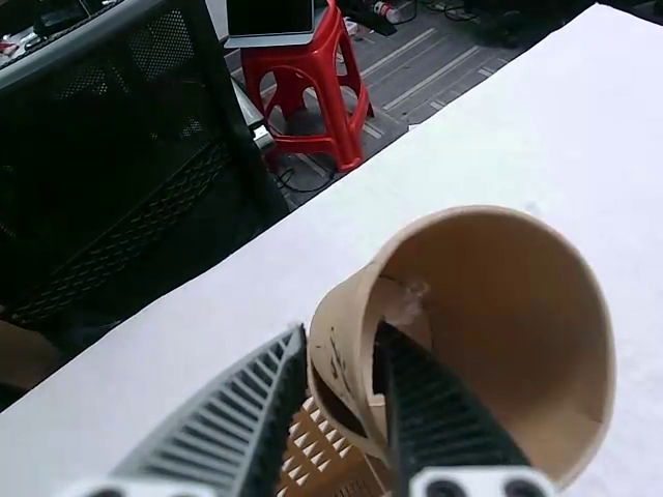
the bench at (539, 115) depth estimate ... 48 cm
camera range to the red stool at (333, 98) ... 128 cm
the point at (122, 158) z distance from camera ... 57 cm
